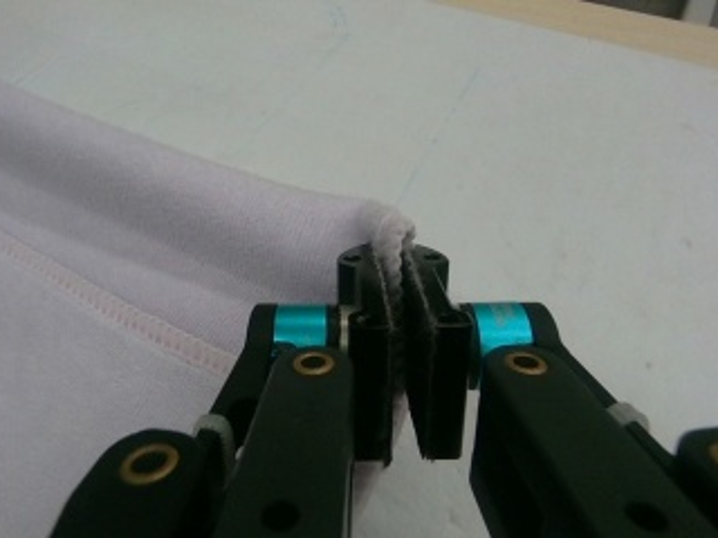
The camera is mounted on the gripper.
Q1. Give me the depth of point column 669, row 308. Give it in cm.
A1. The camera is 16.1 cm from point column 669, row 308.

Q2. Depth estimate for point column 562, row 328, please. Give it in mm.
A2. About 157 mm from the camera.

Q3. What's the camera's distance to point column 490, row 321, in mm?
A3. Looks like 80 mm.

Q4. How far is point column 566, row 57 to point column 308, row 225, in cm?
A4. My estimate is 18.4 cm.

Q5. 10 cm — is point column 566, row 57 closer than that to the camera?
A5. No

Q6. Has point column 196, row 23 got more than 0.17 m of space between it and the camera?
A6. Yes

